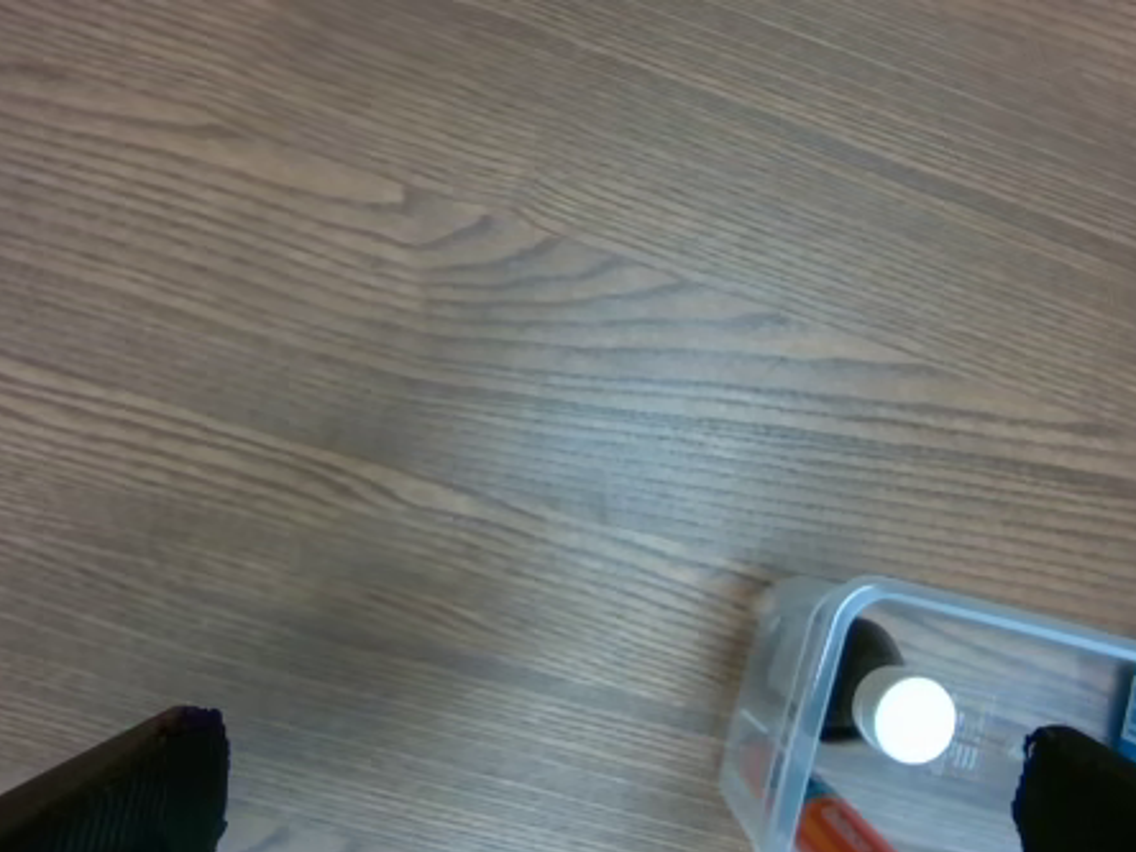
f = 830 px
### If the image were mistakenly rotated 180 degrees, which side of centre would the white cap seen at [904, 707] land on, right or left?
Left

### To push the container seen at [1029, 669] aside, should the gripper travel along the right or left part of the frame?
Right

